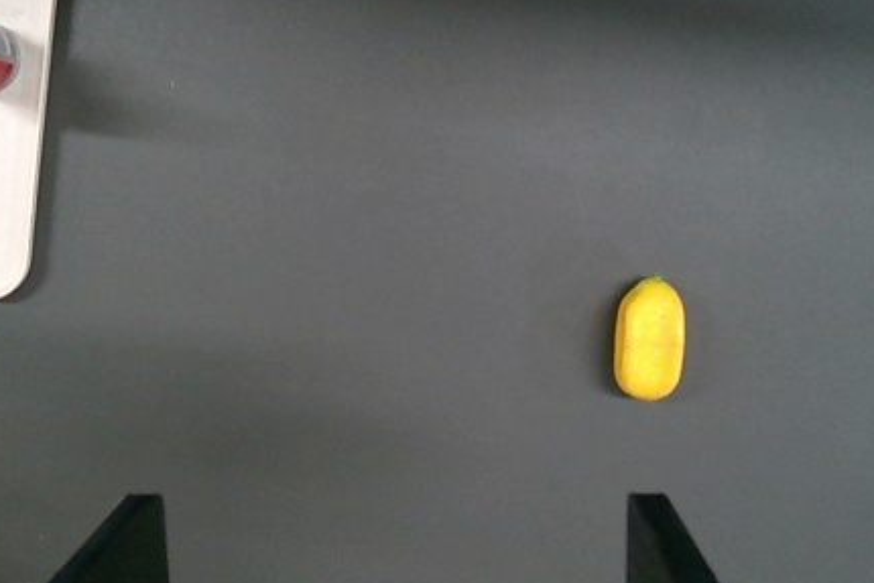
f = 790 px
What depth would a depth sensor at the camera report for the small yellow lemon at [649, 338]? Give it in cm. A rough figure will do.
54
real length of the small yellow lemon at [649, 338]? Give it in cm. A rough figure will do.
9
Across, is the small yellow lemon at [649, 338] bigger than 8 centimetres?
No.
